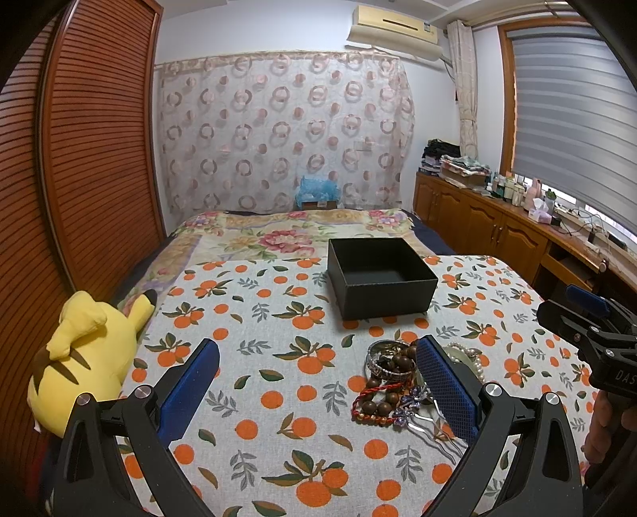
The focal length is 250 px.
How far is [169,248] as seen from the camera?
0.994 metres

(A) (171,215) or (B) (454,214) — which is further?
(A) (171,215)

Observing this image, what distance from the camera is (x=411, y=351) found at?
228 millimetres

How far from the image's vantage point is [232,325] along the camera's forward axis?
295 millimetres

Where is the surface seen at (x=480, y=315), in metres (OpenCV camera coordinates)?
(0.250, 0.068, 0.312)

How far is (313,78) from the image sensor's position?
160.3 cm

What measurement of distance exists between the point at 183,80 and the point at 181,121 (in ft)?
1.333

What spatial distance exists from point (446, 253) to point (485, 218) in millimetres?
605

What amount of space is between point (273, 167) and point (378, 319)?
1978 millimetres

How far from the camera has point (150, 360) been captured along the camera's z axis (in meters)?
0.230

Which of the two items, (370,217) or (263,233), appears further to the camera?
(370,217)

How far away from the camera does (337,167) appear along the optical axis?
2054 millimetres

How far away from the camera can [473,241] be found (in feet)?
4.890

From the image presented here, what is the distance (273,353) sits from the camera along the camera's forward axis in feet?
0.858

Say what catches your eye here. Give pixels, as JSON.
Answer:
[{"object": "yellow plush", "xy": [84, 354]}]

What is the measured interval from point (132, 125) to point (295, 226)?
3.435ft

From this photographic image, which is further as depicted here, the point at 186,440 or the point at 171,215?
the point at 171,215

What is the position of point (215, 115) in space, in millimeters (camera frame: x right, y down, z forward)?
(-871, -1315, 1634)
